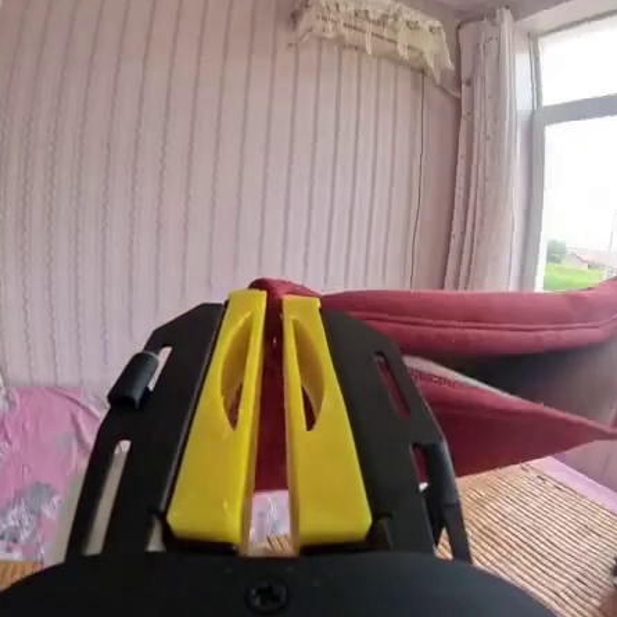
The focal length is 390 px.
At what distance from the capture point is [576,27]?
1871 mm

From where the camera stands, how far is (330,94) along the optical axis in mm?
2073

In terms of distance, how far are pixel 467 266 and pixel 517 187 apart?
2.060 feet

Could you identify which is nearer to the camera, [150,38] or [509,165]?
[150,38]

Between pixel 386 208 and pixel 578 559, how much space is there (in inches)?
81.42

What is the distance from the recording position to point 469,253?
96.59 inches

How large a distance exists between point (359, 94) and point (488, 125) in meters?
0.903

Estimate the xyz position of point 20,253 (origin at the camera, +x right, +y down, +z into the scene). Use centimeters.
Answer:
(-140.5, -25.9, 157.4)

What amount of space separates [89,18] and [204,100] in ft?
2.518

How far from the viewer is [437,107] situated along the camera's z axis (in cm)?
240.4

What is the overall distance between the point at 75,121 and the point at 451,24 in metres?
2.638

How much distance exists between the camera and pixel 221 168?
6.276ft

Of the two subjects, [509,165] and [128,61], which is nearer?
[128,61]

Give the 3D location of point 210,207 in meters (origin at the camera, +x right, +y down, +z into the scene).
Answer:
(-0.507, -0.522, 1.937)

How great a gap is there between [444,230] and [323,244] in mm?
955

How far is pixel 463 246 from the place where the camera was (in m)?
2.496

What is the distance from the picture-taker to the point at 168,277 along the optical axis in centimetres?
192.7

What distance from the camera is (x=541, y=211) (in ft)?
7.531

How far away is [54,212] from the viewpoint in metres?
1.610

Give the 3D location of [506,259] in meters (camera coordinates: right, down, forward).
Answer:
(1.256, -0.293, 2.293)
